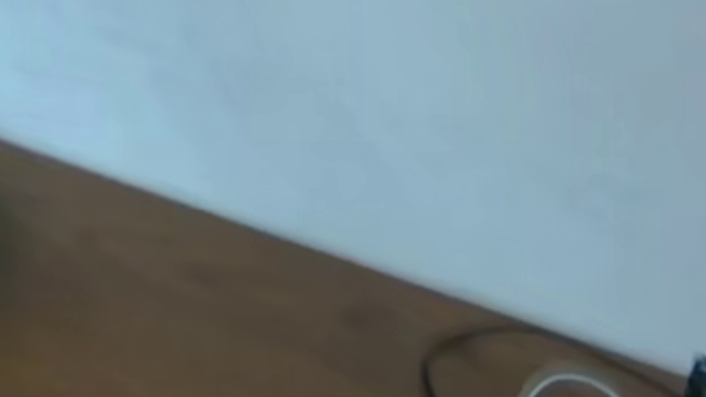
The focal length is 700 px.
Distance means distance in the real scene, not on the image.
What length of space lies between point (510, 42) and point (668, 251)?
9.30 inches

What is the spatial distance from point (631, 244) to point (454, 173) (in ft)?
0.55

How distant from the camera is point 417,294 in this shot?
66.1 centimetres

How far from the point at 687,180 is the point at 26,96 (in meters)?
0.61

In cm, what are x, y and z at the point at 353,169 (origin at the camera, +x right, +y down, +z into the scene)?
(-0.1, -2.7, 64.5)

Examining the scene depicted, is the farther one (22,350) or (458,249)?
(458,249)

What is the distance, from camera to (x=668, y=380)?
0.66 metres

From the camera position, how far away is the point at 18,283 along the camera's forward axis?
504 millimetres

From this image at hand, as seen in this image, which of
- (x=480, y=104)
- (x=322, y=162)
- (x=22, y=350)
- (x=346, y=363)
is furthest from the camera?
(x=322, y=162)

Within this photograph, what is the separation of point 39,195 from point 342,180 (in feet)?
0.90

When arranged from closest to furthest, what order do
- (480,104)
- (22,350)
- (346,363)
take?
(22,350) → (346,363) → (480,104)

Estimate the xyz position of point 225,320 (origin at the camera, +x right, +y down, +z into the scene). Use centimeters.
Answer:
(-10.0, 9.4, 54.3)

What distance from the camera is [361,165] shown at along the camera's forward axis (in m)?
0.64

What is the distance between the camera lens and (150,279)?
0.56m

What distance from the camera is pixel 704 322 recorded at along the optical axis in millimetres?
660

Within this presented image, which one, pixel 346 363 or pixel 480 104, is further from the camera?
pixel 480 104

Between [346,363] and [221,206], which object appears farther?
[221,206]

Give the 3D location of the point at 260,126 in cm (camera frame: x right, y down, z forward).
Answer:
(-8.6, -6.7, 64.1)

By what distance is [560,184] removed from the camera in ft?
2.05

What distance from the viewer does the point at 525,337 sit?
653 mm

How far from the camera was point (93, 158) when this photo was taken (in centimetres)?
67.8

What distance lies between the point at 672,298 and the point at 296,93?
38.7 cm

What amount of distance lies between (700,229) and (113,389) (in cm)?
49.7
